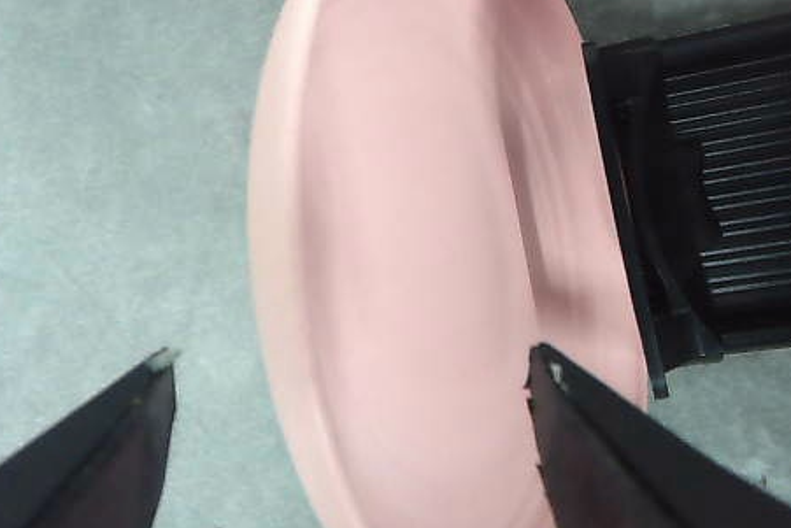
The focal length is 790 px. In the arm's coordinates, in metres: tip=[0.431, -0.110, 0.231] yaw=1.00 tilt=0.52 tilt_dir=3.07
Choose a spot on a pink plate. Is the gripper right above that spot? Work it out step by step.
Pink plate: pixel (420, 234)
Spot straight below the gripper: (458, 320)
Offset right in the picture ≈ -0.009 m
Offset up in the picture ≈ 0.024 m
Picture right, in the arm's axes = (cos(yaw), sin(yaw)) = (cos(1.00), sin(1.00)) = (0.540, 0.841)
Picture up, in the arm's axes = (-sin(yaw), cos(yaw)) = (-0.841, 0.540)
Move = offset right · picture right + offset up · picture up = -0.009 · (0.540, 0.841) + 0.024 · (-0.841, 0.540) = (-0.025, 0.005) m
New position = tip + move = (0.431, -0.110) + (-0.025, 0.005) = (0.406, -0.105) m
Distance to move = √((-0.025)² + 0.005²) = 0.025 m
Lined up (within 0.02 m)? 0.025 ≥ 0.02, so no
